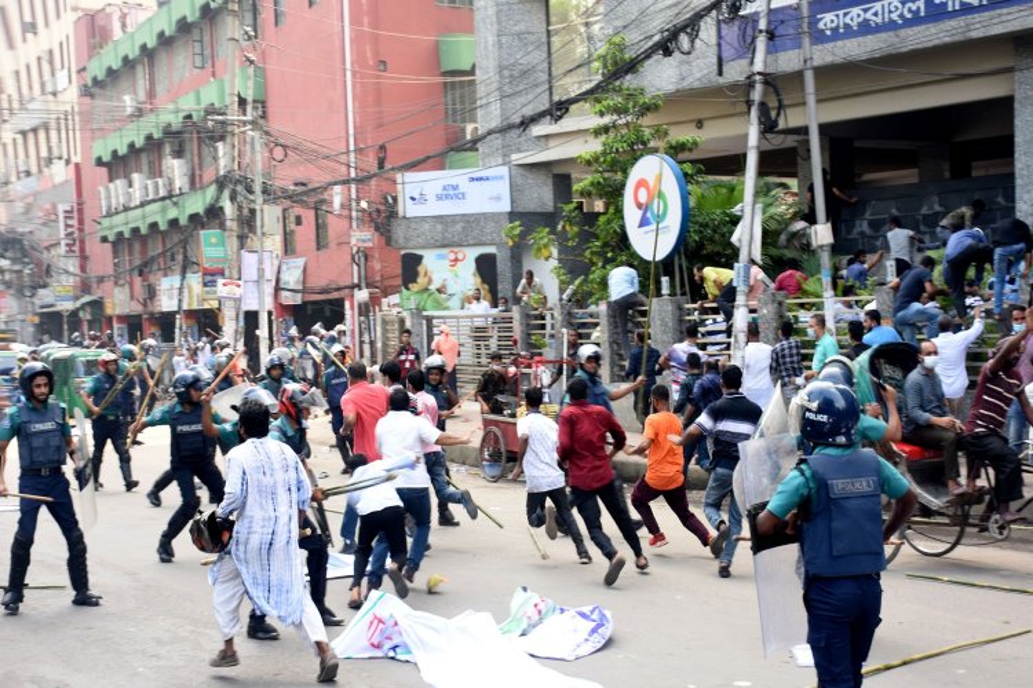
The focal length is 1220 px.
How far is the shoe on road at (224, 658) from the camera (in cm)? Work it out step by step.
Edge pixels: (209, 662), (240, 662)
Real size ≈ 18.5 cm
Apparent size = 240 − 209 = 31 px
Distance = focal length × real size / apparent size = 1220 × 18.5 / 31 = 728.1 cm
